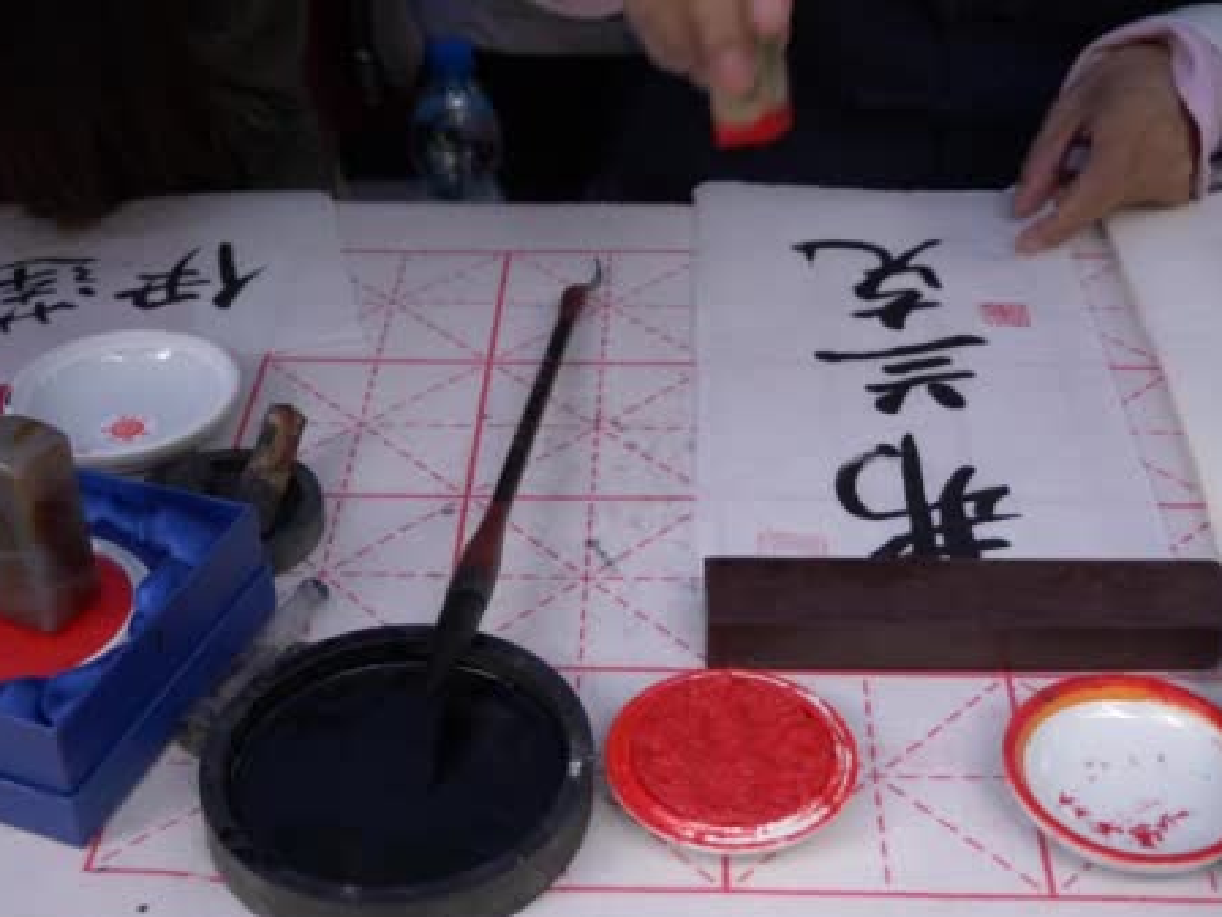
Operator: Under 1 meter from the camera, the surface at 262,755? Reply YES or NO.
Robot: YES
Operator: Please report the distance between the lens and the wooden block at 967,613.
Robot: around 0.870 meters
Operator: What's the distance from my viewpoint to the calligraphy brush at 499,510?
Robot: around 0.920 meters
Operator: How far away does the white ceramic bowl at 1130,774 sit from the point where this was shot?
Robot: around 0.824 meters
